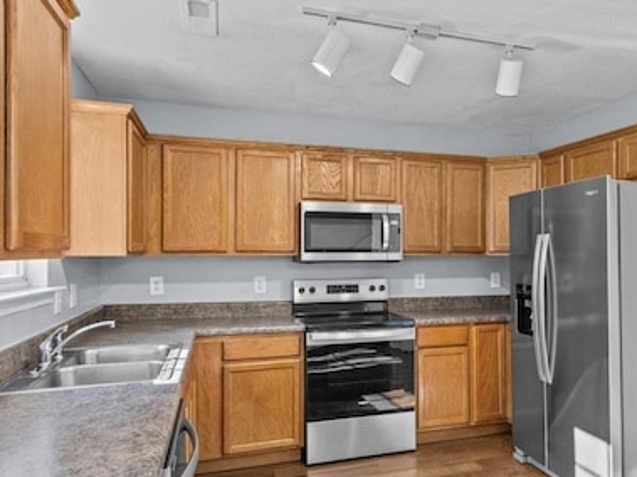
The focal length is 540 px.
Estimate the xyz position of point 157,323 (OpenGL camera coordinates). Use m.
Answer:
(-1.07, -0.58, -3.76)

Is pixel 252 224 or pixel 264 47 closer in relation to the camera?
pixel 264 47

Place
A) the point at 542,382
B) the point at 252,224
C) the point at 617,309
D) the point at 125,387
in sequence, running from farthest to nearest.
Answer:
1. the point at 252,224
2. the point at 542,382
3. the point at 617,309
4. the point at 125,387

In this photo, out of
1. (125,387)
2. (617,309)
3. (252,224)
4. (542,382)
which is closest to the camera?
(125,387)

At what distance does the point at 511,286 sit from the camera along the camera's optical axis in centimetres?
345

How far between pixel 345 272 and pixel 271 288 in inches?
22.6

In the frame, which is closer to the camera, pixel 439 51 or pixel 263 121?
pixel 439 51

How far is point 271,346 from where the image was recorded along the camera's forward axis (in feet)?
11.4

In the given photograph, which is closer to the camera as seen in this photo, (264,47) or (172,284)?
(264,47)

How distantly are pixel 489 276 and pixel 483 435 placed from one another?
4.41ft

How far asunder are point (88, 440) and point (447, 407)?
2.83 m

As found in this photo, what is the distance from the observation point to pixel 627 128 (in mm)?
2987

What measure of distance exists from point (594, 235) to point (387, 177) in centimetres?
169

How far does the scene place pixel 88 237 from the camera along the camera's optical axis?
108 inches

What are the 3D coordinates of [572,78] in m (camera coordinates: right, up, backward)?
(1.55, 0.98, -3.13)

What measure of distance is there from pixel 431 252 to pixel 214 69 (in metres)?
2.02

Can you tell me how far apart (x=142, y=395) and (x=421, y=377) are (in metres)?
2.30

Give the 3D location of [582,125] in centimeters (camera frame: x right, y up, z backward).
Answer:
(203, 87, -392)

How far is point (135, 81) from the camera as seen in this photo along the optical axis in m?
3.52

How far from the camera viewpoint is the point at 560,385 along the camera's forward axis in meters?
2.92

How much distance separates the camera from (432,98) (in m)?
3.62

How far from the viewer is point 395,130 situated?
4348 millimetres

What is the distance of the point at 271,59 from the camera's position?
3014 mm
